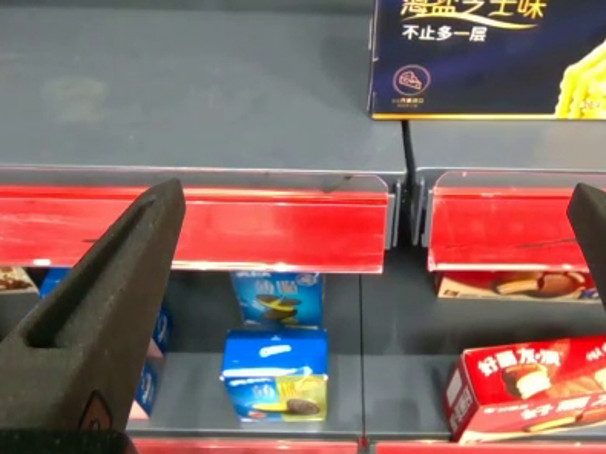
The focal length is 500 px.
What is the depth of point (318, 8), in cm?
31.1
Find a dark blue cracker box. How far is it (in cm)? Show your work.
Location: (273, 368)
Endpoints: (221, 375), (327, 375)
Size in the image = 327 - 221 = 106 px
Physical size ≈ 9.3 cm
Depth = focal length * physical size / size in the image = 500 * 9.3 / 106 = 43.9 cm
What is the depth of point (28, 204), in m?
0.221
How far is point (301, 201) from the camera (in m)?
0.220
